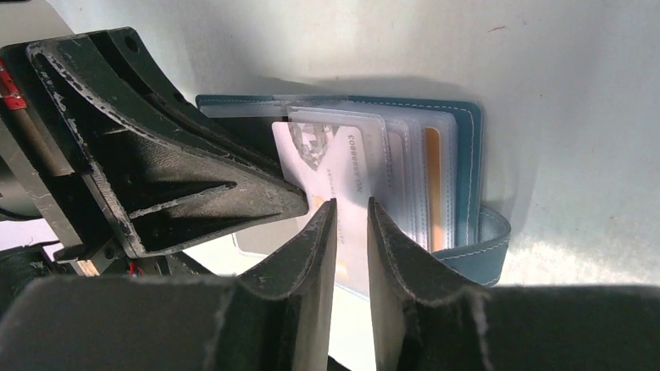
Q1. my fingertips and the card holder at (474, 257): how far apart? No need to be exact. Reply in plain English.
A1. The distance separating the card holder at (474, 257) from the fingertips is 5 cm.

